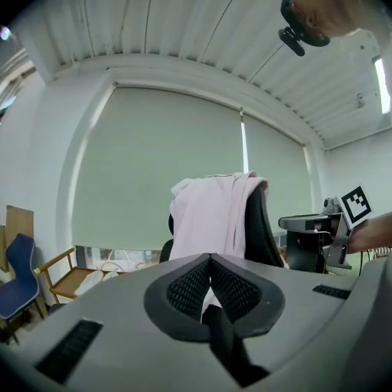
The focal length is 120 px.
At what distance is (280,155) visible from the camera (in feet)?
5.08

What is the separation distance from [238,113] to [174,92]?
938 millimetres

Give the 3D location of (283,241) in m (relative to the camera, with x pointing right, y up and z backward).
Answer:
(1.303, -0.696, -1.381)

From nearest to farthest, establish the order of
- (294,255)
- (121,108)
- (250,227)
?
1. (250,227)
2. (294,255)
3. (121,108)

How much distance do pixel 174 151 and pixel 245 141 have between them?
969 millimetres

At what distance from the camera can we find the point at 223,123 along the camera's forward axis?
132.3 cm

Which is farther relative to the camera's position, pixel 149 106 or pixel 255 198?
pixel 149 106

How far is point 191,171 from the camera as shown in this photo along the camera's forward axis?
1147 millimetres

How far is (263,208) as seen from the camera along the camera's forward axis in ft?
0.51

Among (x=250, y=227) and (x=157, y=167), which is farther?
(x=157, y=167)

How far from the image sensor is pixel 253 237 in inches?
5.99

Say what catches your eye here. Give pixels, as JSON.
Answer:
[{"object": "pink garment", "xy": [210, 217]}]

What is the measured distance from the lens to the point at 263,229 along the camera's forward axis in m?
0.14

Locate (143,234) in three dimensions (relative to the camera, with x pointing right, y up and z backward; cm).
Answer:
(-46.9, -34.0, -96.9)

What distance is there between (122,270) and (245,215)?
0.94 meters

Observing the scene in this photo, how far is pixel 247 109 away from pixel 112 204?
2.08 m

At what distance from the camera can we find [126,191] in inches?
38.34

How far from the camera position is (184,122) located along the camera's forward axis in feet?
3.91
